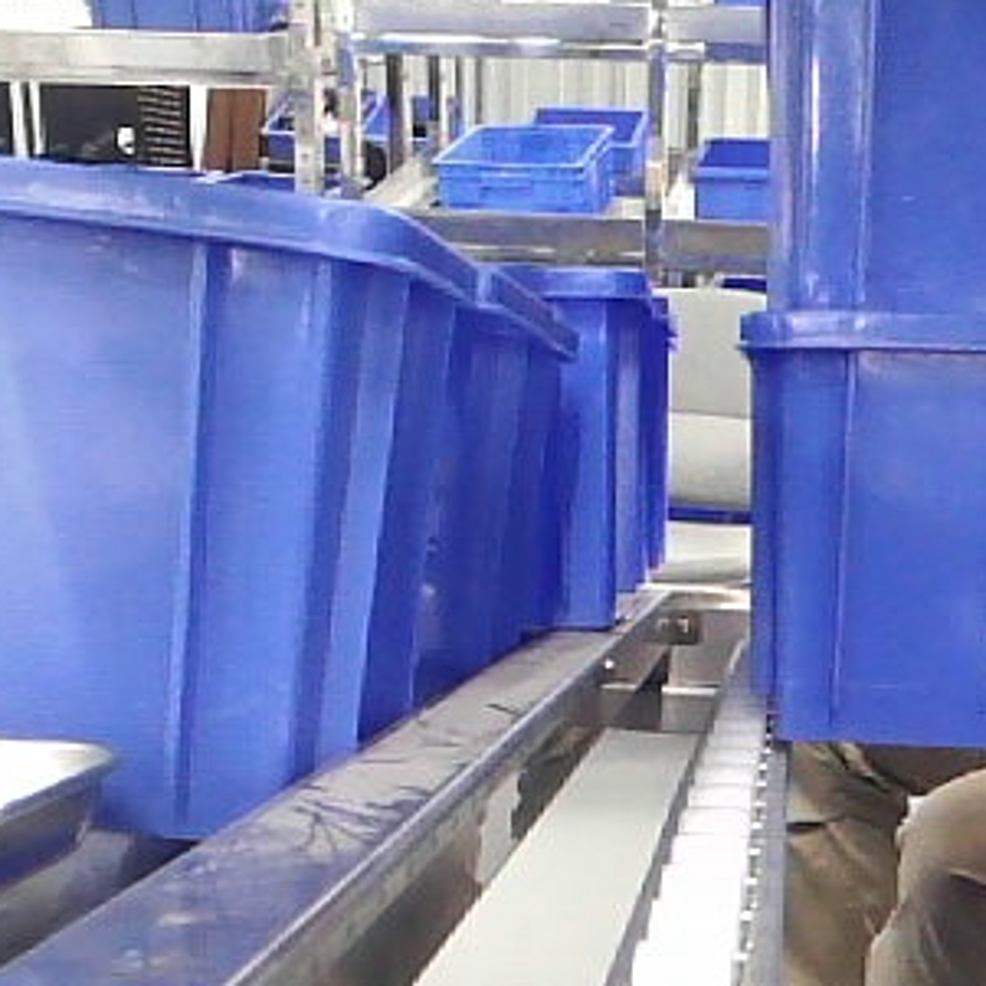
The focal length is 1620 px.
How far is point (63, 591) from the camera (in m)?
0.415
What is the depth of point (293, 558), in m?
0.413
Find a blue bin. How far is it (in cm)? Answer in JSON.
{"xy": [27, 450], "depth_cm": 40.8}
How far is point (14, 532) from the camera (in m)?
0.412
